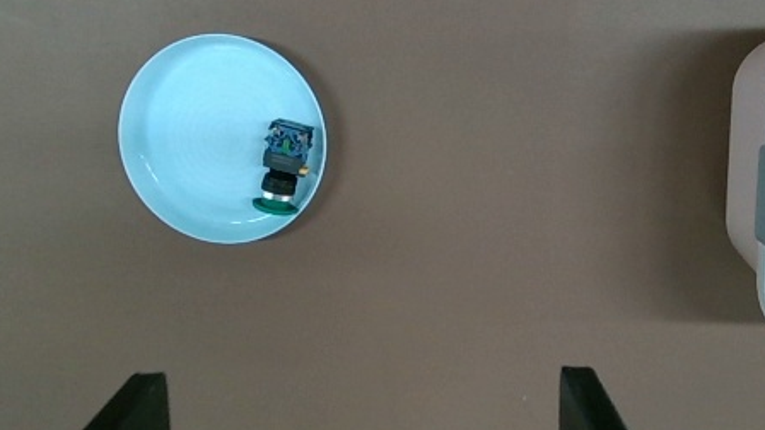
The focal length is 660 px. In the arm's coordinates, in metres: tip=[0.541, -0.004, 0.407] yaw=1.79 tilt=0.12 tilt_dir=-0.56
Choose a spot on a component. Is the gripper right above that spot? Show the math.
Component: pixel (282, 164)
Spot straight below the gripper: (439, 120)
Gap right in the picture ≈ -0.130 m
Gap up in the picture ≈ -0.031 m
Picture right, in the arm's axes = (cos(yaw), sin(yaw)) = (cos(1.79), sin(1.79)) = (-0.217, 0.976)
Picture up, in the arm's axes = (-sin(yaw), cos(yaw)) = (-0.976, -0.217)
Move = gap right × picture right + gap up × picture up = -0.130 × (-0.217, 0.976) + (-0.031) × (-0.976, -0.217) = (0.058, -0.120) m
Target = tip + move = (0.541, -0.004) + (0.058, -0.120) = (0.599, -0.124) m
Length of the move = √(0.058² + (-0.120)²) = 0.133 m
Lined up (within 0.02 m)? 0.133 ≥ 0.02, so no
